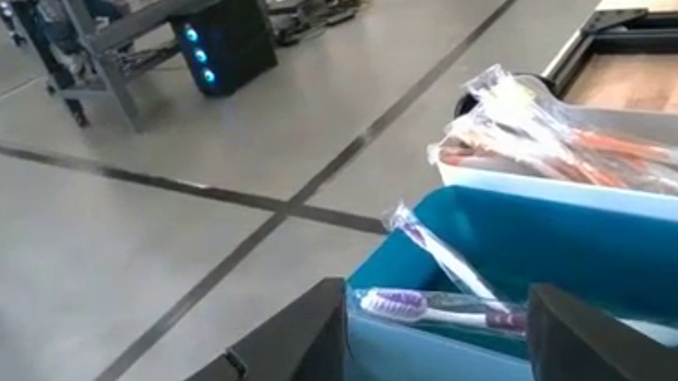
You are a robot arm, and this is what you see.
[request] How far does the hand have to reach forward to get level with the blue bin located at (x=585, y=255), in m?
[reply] 0.229 m
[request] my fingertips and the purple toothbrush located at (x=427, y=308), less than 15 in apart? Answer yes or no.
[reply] yes
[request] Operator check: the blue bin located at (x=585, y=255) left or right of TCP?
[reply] right
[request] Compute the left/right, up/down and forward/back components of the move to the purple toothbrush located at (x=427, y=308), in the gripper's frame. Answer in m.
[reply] right 0.010 m, down 0.092 m, forward 0.171 m
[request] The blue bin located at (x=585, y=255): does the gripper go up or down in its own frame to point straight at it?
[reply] down
